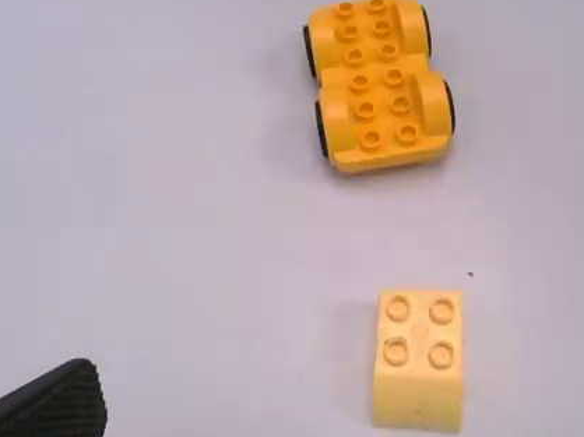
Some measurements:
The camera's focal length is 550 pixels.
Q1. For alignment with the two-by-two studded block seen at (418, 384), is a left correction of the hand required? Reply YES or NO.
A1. NO

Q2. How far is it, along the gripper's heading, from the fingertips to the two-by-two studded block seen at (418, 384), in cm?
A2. 7.3

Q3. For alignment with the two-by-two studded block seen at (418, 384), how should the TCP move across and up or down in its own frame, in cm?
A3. 1.9 to the right and 7.5 down

